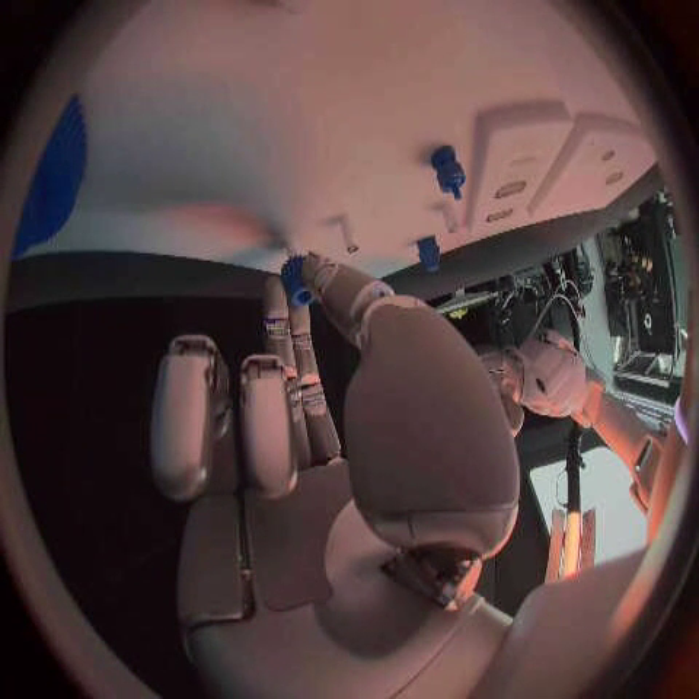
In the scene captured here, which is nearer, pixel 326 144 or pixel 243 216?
pixel 326 144

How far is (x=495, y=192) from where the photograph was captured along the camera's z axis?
3.58 inches

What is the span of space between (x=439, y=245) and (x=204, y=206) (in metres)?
0.206

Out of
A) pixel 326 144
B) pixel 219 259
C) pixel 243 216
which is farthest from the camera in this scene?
pixel 219 259

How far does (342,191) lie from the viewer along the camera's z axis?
3.62 inches

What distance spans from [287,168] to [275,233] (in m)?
0.046

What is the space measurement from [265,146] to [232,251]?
0.071 meters

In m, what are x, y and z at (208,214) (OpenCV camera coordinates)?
(-0.066, -0.053, 0.075)

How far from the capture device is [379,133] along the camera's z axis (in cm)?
6.1

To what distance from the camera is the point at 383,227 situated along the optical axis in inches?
5.39

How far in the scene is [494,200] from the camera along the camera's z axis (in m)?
0.099

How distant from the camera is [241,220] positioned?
0.089 metres

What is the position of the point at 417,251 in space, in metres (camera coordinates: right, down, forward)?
(0.078, -0.084, 0.193)

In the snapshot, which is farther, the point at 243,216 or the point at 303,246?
the point at 303,246

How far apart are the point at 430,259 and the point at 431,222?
0.033 m

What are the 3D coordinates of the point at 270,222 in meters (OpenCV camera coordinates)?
(-0.042, -0.058, 0.099)

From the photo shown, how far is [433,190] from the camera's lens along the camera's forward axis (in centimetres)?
10.0

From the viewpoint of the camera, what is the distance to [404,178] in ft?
0.292

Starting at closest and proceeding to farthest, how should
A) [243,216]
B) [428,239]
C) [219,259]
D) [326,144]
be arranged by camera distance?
1. [326,144]
2. [243,216]
3. [219,259]
4. [428,239]

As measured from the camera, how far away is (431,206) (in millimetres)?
117

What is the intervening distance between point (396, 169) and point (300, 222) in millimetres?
60

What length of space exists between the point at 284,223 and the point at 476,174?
0.117 m

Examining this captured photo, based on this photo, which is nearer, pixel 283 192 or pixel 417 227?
pixel 283 192
